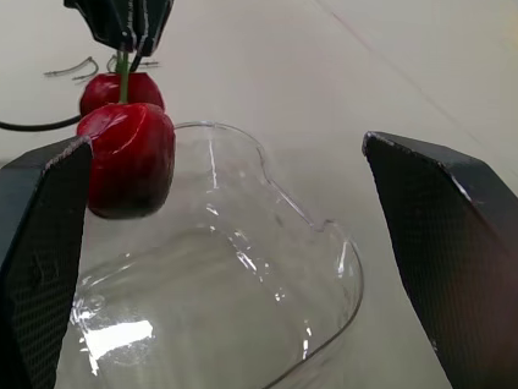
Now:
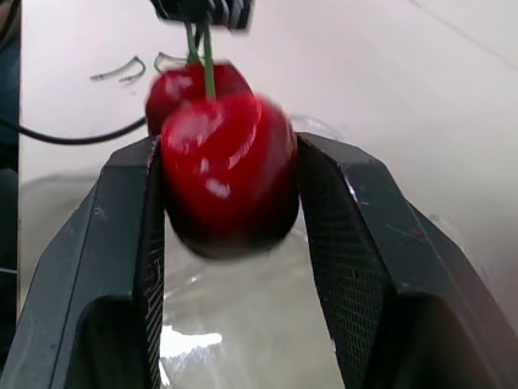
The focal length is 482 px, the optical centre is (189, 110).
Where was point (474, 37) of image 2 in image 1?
[398, 65]
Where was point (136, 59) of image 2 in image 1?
[90, 60]
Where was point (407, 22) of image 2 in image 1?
[342, 47]
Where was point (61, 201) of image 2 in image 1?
hidden
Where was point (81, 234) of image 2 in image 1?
on the gripper
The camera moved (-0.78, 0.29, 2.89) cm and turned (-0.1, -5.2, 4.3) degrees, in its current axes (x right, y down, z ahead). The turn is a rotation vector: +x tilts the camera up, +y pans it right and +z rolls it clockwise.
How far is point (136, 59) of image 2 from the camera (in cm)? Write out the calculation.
In image 1: (90, 60)
Lens distortion: small
With the camera's turn undone = (90, 60) rotated by (0.1, 5.2, -4.3) degrees = (131, 66)
Parallax in y = 66 − 59 = 7 px, too small to triangulate
Depth ≈ 47.6 cm
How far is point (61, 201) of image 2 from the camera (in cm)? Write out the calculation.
In image 1: hidden, so can't triangulate
Depth ≈ 34.7 cm
